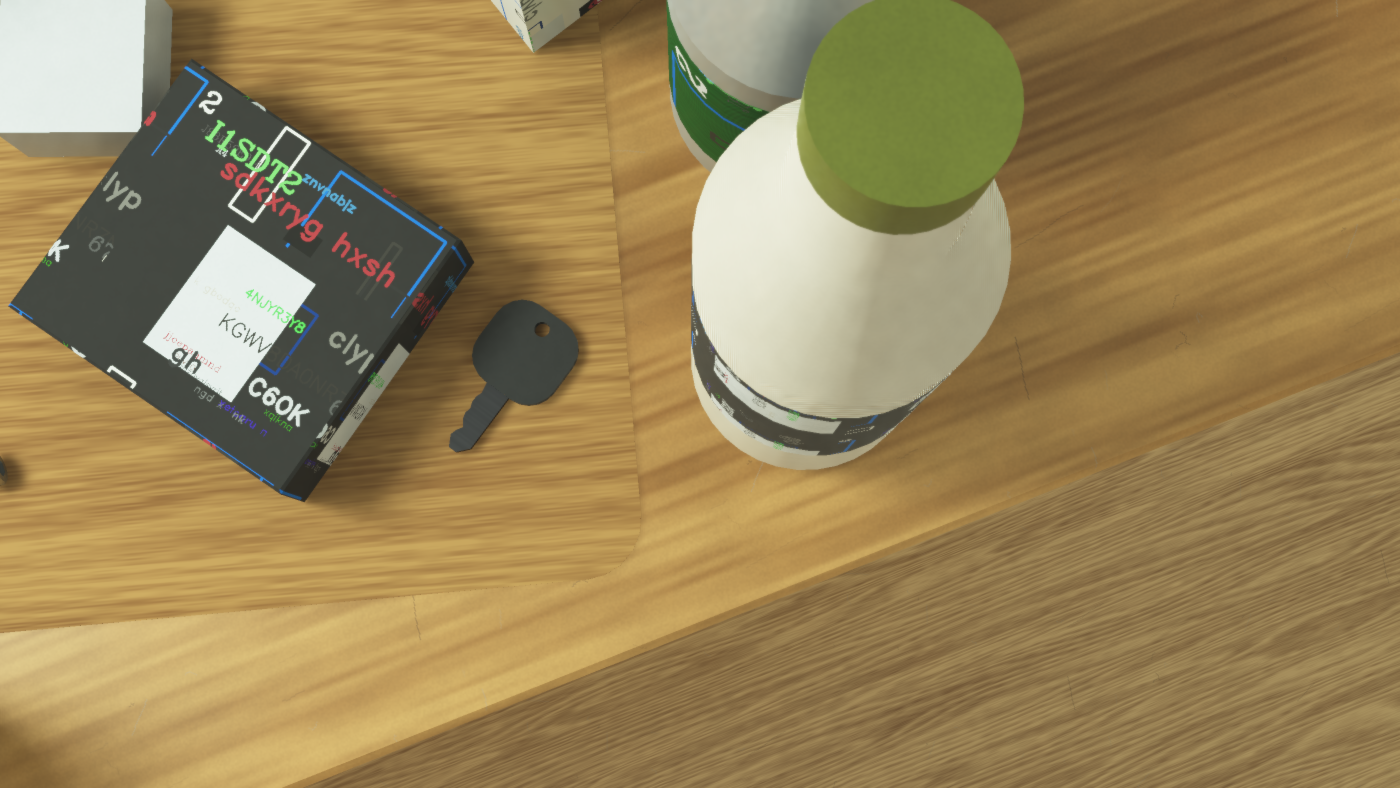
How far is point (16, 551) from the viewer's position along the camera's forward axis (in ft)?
1.52

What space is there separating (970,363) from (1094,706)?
2.944 ft

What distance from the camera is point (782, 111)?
33.0 centimetres

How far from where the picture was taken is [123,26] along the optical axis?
1.499ft

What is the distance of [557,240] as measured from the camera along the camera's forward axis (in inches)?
18.68

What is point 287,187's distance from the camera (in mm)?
446

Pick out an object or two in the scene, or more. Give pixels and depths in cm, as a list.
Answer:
- key (516, 365): 46.7 cm
- bottle (856, 236): 26.5 cm

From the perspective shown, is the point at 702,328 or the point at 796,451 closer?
the point at 702,328

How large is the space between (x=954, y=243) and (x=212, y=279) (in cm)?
22.5

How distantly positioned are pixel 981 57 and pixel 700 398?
0.751ft

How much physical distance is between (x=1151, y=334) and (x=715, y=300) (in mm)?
186

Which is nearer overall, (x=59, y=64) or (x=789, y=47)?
(x=789, y=47)

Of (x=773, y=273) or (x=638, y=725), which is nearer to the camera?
(x=773, y=273)

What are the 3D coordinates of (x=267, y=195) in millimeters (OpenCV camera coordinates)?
(-108, -50, 446)

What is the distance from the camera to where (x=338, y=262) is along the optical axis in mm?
444

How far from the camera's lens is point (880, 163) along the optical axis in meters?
0.24

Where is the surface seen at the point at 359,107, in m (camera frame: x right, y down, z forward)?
(-0.092, -0.077, 0.479)

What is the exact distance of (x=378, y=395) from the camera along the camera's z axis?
466mm
